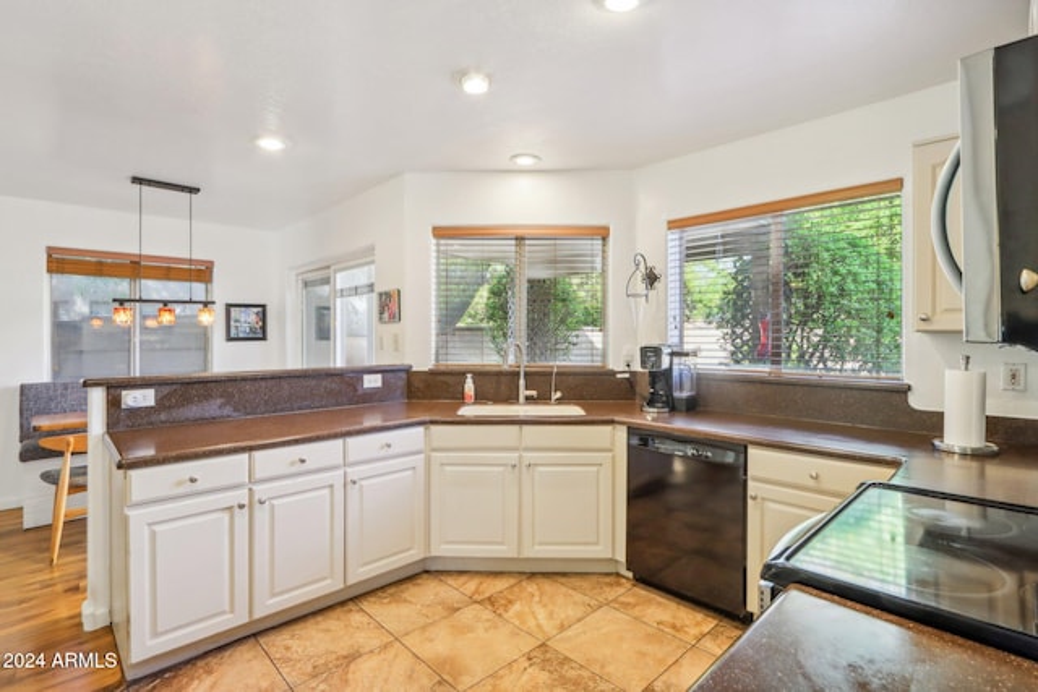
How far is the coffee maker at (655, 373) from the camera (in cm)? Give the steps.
Endpoints: (655, 344), (657, 410)
True size ≈ 37.3 cm
Apparent size = √((657 - 655)² + (410 - 344)²) = 66 px
Focal length ≈ 510 px
Distance from the camera = focal length · true size / apparent size = 510 · 37.3 / 66 = 288.2 cm
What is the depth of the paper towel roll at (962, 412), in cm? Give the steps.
Endpoints: (965, 369), (965, 447)
True size ≈ 28.8 cm
Apparent size = 447 - 369 = 78 px
Distance from the camera = focal length · true size / apparent size = 510 · 28.8 / 78 = 188.3 cm
